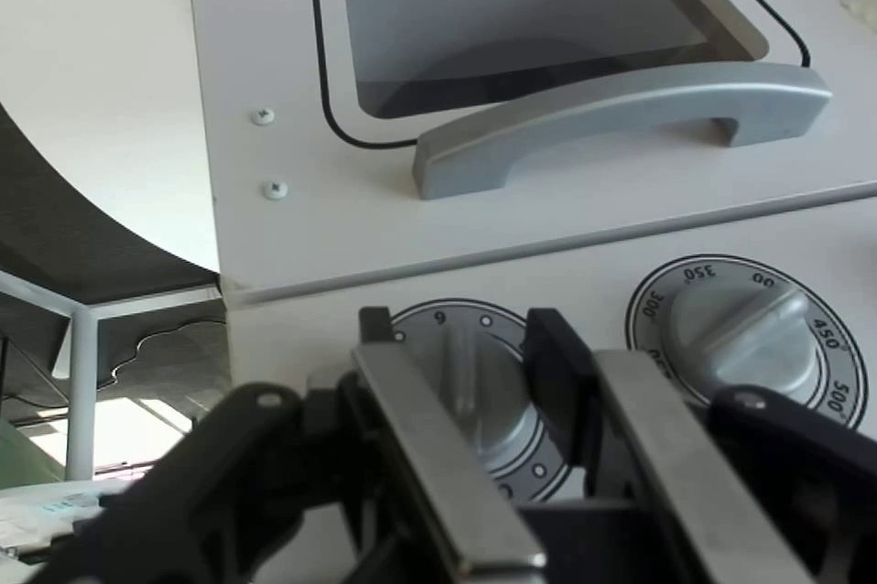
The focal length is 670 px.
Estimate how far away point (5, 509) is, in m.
1.510
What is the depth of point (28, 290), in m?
2.071
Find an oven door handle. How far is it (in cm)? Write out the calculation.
Location: (620, 125)
Edges: (414, 155), (826, 85)
Size in pixels = √((826 - 414)² + (155 - 85)²) = 418 px
Real size ≈ 12.4 cm
Distance = focal length × real size / size in pixels = 670 × 12.4 / 418 = 19.9 cm
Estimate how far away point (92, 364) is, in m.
2.315
